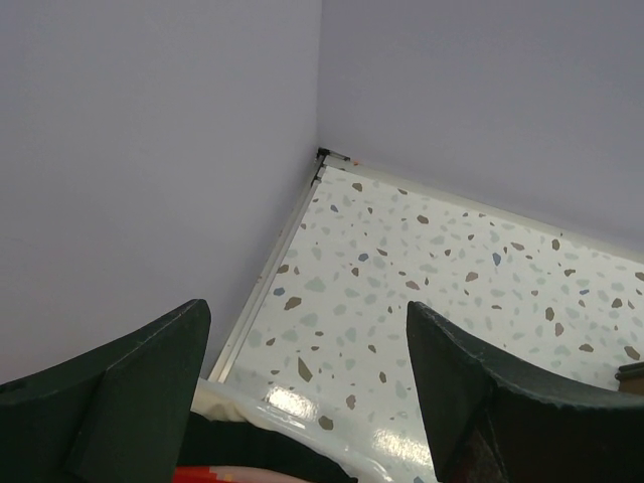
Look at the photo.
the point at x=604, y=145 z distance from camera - 49.4 cm.
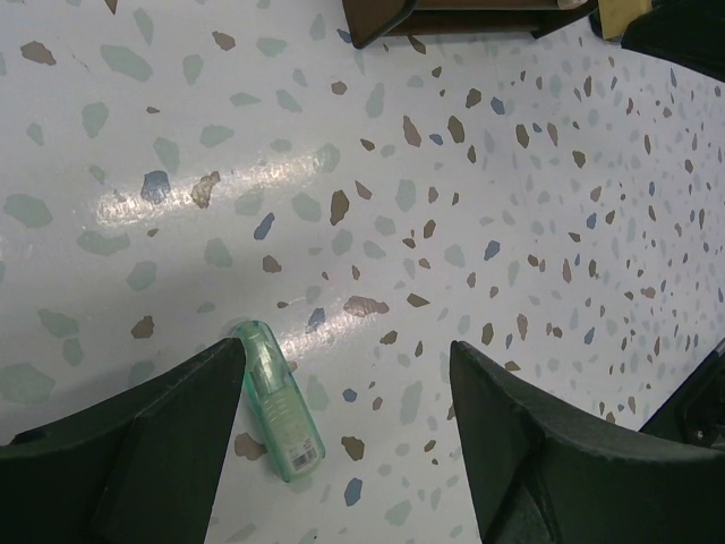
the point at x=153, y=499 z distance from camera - 8.5 cm.
